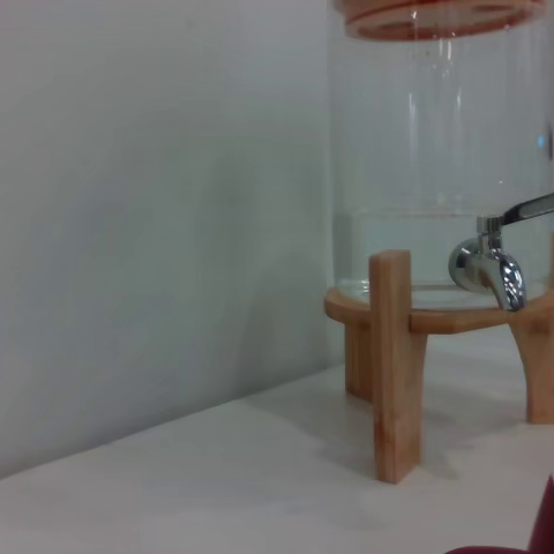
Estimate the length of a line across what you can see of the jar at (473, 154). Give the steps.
Actual size ≈ 14.1 cm
Endpoints: (331, 154), (552, 154)
Size in pixels = 552 - 331 = 221 px
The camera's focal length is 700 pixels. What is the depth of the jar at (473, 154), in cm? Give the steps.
Depth = focal length * actual size / size in pixels = 700 * 14.1 / 221 = 44.7 cm
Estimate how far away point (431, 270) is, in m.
0.44
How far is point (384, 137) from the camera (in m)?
0.46
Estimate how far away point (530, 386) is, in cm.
50.8
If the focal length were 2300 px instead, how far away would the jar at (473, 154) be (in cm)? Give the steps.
Depth = focal length * actual size / size in pixels = 2300 * 14.1 / 221 = 146.7 cm
